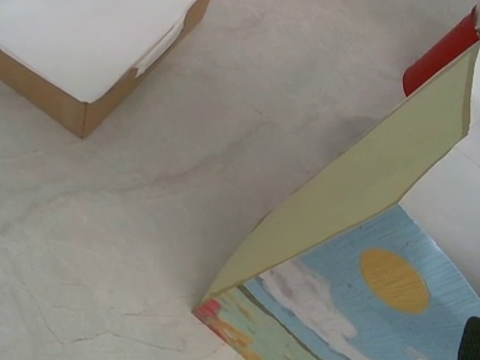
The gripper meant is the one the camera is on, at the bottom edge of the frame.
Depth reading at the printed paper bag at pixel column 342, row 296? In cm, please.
22.0 cm

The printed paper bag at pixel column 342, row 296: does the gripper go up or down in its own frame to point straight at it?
down

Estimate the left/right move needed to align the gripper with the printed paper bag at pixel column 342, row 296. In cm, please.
5.6 cm to the right

